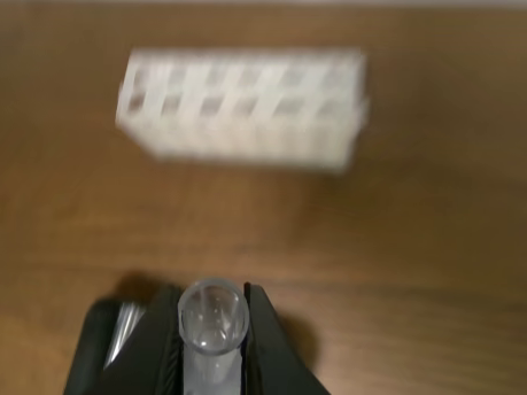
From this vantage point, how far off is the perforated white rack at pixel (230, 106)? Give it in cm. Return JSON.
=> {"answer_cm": 26.8}
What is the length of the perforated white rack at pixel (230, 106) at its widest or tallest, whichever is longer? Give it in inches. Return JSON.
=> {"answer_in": 7.1}
